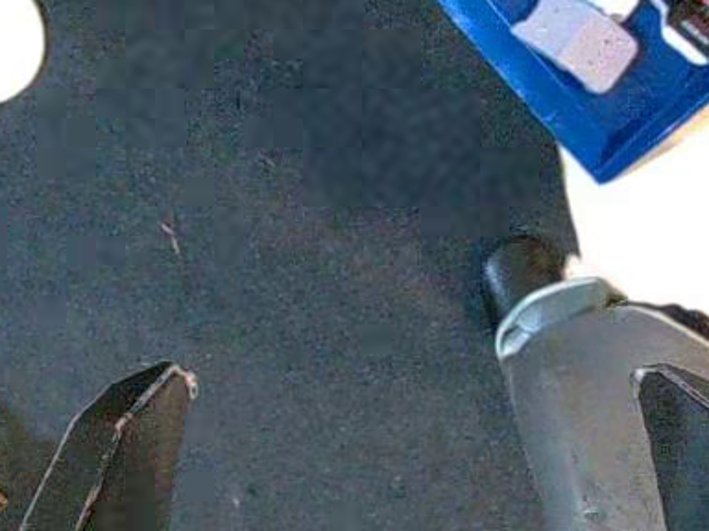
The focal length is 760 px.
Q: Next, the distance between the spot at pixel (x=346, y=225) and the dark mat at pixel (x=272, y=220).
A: 6.5 centimetres
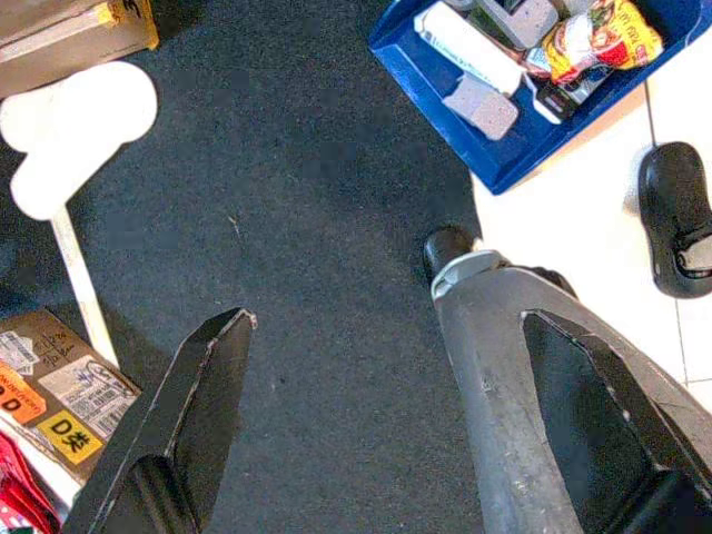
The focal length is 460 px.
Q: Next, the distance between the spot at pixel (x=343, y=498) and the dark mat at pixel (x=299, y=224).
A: 44.1 centimetres
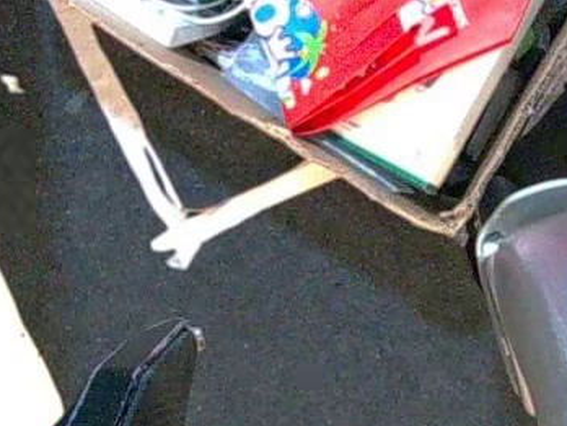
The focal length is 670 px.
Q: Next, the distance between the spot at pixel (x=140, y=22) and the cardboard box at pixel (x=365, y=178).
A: 21.1 centimetres
